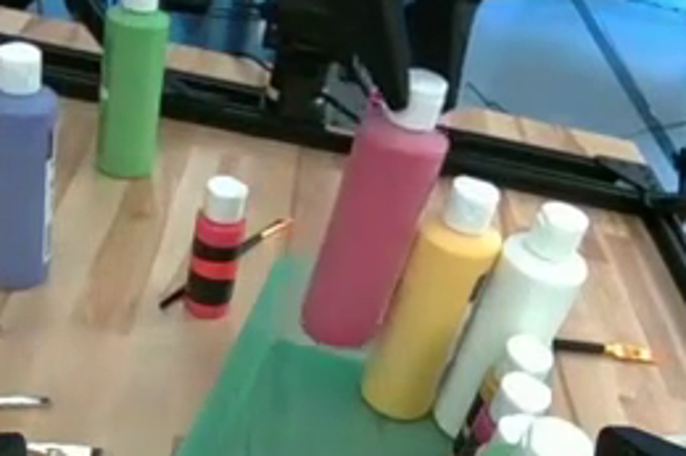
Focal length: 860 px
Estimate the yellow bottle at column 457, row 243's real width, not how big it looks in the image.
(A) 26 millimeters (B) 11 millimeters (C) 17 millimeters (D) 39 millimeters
D
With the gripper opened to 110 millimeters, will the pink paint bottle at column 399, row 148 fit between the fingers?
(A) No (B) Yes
B
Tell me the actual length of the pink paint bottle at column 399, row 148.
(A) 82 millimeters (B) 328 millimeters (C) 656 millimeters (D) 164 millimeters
D
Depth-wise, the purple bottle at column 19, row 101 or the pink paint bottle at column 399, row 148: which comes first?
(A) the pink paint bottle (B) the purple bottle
A
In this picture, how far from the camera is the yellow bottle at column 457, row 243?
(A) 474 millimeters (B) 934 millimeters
A
